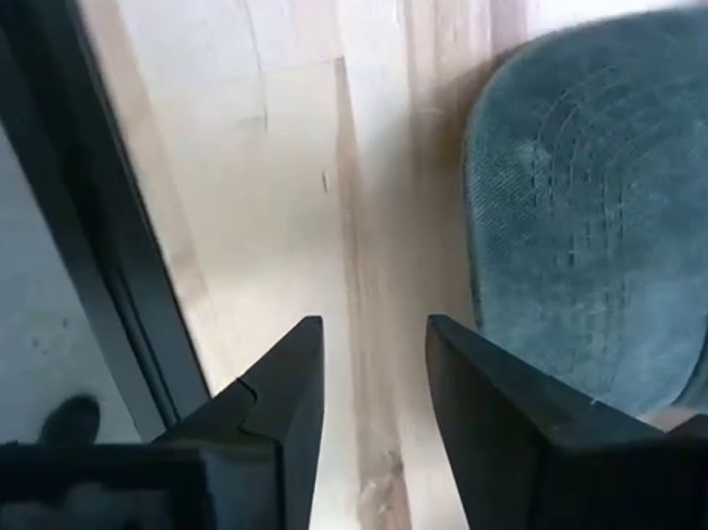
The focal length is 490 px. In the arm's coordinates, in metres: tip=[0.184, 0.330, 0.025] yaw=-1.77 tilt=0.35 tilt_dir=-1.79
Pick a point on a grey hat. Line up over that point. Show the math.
Grey hat: at (644, 133)
Going straight down, the gripper lands at: (341, 293)
Error right in the image ≈ 0.072 m
Error up in the image ≈ 0.043 m
Image right, in the arm's axes = (cos(yaw), sin(yaw)) = (cos(-1.77), sin(-1.77)) = (-0.198, -0.980)
Image up, in the arm's axes = (-sin(yaw), cos(yaw)) = (0.980, -0.198)
Move = error right × image right + error up × image up = 0.072 × (-0.198, -0.980) + 0.043 × (0.980, -0.198) = (0.028, -0.079) m
Target = tip + move = (0.184, 0.330) + (0.028, -0.079) = (0.212, 0.251) m
Distance to move = √(0.028² + (-0.079)²) = 0.084 m
Lined up before moving (within 0.02 m)? 0.084 ≥ 0.02, so no
